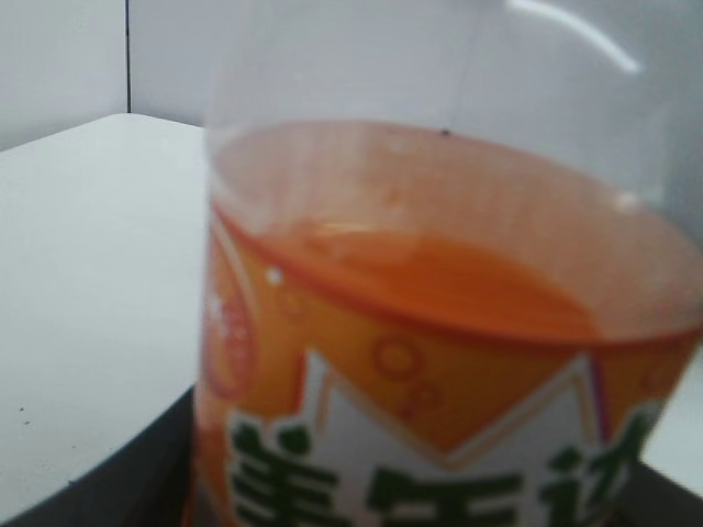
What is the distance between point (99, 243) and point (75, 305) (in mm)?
78

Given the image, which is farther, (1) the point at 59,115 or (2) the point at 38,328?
(1) the point at 59,115

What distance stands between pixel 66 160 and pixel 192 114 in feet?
0.669

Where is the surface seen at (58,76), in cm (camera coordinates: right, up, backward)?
(-31.3, 18.1, -58.3)

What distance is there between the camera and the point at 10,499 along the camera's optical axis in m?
0.194

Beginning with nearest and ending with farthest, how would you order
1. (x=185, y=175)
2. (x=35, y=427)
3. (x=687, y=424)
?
1. (x=35, y=427)
2. (x=687, y=424)
3. (x=185, y=175)

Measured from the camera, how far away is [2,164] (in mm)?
470

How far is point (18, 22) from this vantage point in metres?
0.520

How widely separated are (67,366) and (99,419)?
0.042m

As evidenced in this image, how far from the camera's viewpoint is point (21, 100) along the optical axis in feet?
1.797

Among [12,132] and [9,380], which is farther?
[12,132]

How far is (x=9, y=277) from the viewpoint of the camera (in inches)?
12.63

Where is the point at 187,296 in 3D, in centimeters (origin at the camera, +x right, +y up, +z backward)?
(-10.1, -3.2, -33.4)

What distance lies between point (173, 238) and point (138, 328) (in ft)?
0.369

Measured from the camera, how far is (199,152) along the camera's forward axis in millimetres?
578

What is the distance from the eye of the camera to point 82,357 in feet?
0.892

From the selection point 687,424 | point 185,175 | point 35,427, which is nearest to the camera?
point 35,427

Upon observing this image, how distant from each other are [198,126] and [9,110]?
203mm

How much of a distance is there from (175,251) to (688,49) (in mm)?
536

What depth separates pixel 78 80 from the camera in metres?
0.611

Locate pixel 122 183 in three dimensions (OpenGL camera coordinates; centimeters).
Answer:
(-20.0, 5.4, -47.5)

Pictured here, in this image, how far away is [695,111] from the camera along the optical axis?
0.575 metres

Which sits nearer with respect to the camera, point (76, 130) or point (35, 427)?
point (35, 427)
